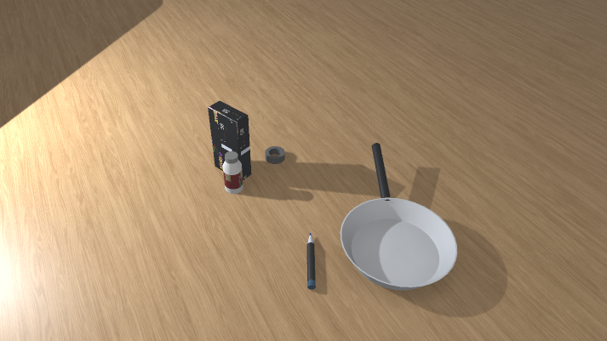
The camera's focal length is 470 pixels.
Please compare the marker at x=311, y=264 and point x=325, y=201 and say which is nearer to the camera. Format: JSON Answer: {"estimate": "marker at x=311, y=264"}
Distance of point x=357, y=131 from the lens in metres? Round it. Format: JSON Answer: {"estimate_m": 1.33}
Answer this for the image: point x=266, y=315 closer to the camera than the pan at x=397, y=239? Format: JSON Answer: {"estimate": true}
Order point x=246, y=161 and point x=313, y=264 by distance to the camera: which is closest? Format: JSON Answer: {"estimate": "point x=313, y=264"}
